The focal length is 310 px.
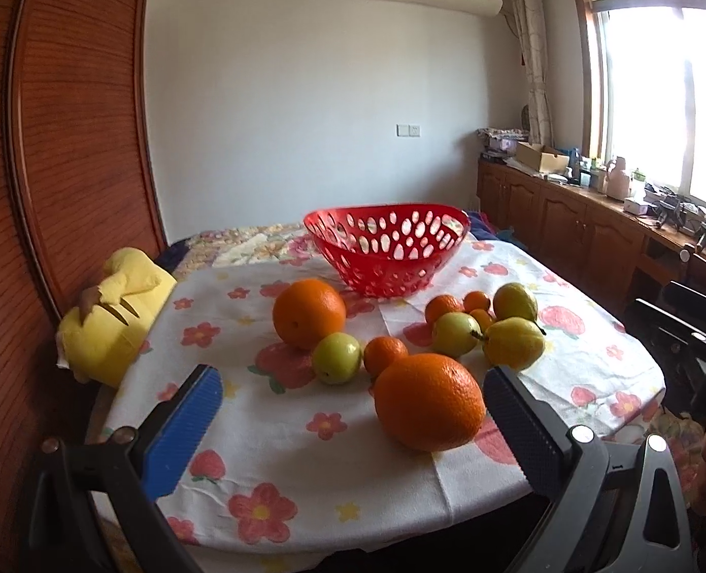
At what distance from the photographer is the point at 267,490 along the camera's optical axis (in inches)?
8.00

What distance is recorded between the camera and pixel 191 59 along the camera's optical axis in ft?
4.92

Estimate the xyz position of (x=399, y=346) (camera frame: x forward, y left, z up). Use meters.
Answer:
(0.301, -0.045, -0.059)

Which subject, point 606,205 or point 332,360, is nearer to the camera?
point 332,360

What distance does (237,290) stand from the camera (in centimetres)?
47.8

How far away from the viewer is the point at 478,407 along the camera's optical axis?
0.21 m

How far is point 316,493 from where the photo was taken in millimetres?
204

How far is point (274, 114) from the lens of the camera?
184.0 centimetres

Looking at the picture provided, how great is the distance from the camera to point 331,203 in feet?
7.32

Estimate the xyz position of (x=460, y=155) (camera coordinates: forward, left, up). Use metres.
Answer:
(2.154, -0.831, 1.009)

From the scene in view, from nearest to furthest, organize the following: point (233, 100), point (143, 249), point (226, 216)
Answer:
1. point (143, 249)
2. point (233, 100)
3. point (226, 216)

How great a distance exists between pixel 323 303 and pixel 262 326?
0.391 feet

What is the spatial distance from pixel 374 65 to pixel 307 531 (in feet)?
7.60

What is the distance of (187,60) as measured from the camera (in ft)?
4.92

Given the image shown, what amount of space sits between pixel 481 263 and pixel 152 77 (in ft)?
7.89

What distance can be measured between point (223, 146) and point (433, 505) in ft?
7.44

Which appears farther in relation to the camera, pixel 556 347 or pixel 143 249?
pixel 143 249

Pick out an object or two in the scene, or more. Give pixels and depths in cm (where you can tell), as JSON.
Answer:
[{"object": "red basket", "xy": [387, 254]}, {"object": "yellow plush toy", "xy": [108, 317], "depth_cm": 48.2}, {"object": "white cloth", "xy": [306, 449], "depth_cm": 24.1}]
